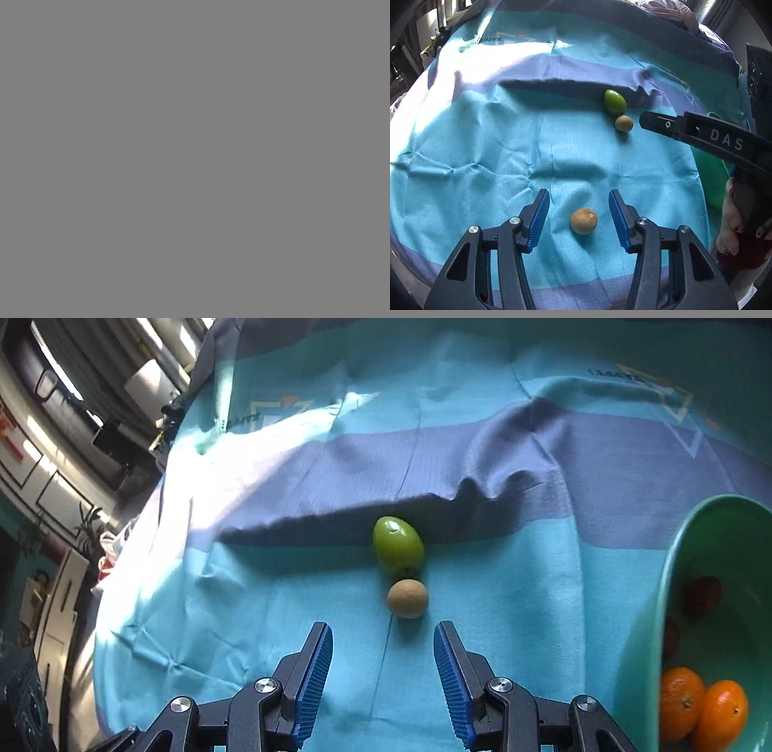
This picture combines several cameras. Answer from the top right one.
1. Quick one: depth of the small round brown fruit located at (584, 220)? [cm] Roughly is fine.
13 cm
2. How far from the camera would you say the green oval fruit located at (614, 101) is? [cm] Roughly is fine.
21 cm
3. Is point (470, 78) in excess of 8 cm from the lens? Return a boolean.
true
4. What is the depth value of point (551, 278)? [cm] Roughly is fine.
10 cm
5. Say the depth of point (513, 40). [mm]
288 mm
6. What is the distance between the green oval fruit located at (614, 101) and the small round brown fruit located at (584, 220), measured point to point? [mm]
169 mm
